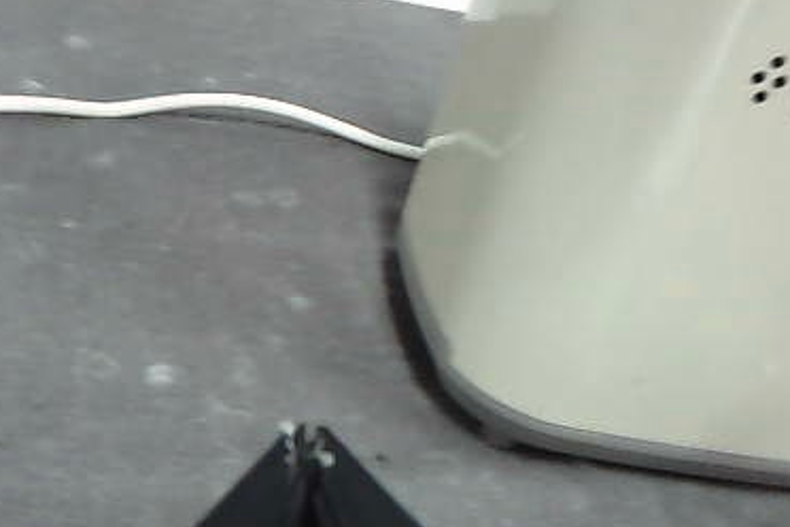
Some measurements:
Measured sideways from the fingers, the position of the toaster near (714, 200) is 109 mm right.
